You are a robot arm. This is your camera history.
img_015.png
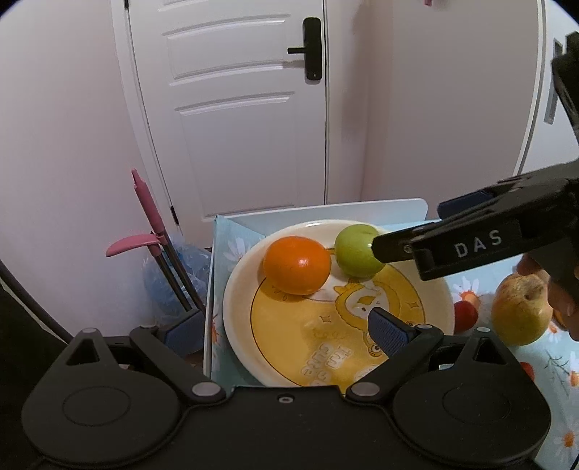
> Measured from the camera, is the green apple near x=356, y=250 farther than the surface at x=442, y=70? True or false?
false
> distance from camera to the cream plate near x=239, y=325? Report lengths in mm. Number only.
210
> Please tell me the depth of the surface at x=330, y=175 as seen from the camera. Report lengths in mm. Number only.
1247
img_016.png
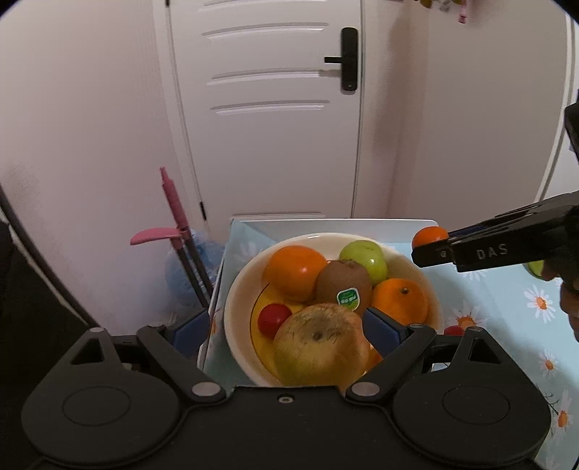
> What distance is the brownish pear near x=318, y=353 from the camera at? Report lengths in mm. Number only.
163
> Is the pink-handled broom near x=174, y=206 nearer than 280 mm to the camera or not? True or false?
false
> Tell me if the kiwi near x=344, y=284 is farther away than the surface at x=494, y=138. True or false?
false
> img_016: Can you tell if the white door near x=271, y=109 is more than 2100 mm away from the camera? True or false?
false
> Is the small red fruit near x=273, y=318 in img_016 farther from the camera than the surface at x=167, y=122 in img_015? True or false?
false
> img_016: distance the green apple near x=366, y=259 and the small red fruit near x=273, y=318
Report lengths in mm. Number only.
104
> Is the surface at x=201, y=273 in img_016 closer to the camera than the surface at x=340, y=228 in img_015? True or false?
false
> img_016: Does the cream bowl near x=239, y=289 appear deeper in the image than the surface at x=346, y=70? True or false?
false
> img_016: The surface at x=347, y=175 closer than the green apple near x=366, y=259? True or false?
false
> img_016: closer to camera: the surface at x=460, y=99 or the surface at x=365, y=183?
surface at x=460, y=99
